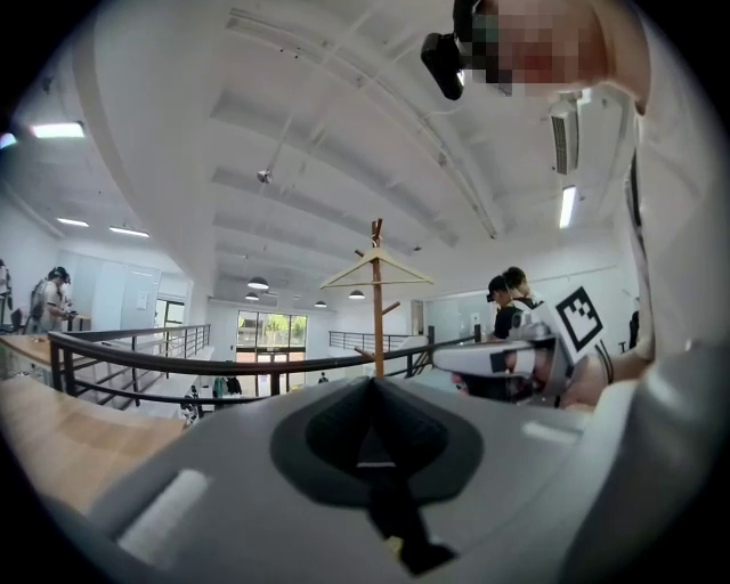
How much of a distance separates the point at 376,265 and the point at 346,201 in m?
3.139

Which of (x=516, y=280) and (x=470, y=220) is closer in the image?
(x=516, y=280)

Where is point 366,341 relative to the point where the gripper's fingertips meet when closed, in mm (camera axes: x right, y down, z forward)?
(-124, 1708, 5804)

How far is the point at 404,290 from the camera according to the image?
5712mm

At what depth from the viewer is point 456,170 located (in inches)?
78.79

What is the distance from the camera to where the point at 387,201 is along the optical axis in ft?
9.636

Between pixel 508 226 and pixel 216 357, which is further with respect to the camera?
pixel 216 357

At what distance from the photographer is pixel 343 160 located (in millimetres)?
2223

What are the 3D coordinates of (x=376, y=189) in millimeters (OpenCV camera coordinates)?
(119, -1750, 2695)

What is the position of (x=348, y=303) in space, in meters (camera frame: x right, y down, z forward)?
(-0.805, 0.458, 6.367)

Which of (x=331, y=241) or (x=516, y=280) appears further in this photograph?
(x=331, y=241)

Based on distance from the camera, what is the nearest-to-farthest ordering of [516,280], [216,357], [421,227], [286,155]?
[516,280] → [286,155] → [421,227] → [216,357]

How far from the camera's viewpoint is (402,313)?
19.062ft

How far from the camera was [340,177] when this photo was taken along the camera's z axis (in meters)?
2.609

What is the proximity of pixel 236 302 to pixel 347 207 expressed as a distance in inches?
206.12

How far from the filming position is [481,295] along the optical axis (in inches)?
187.28

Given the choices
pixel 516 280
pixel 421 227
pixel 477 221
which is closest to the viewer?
pixel 516 280

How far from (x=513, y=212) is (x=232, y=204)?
240.06 inches

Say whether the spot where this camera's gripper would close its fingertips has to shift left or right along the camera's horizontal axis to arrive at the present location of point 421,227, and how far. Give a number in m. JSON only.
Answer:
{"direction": "right", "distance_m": 1.276}

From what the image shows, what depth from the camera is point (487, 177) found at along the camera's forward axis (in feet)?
7.096

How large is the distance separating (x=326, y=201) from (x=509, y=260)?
4.542 meters

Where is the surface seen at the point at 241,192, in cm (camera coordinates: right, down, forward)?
(-250.8, -194.5, 261.1)

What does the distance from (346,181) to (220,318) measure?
6274 millimetres

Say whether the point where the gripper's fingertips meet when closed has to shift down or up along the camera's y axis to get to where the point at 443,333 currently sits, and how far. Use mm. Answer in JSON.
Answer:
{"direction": "down", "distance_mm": 1409}

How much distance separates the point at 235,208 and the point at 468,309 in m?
6.891

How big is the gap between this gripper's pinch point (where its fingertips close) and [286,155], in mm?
3143

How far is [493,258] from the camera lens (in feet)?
12.756
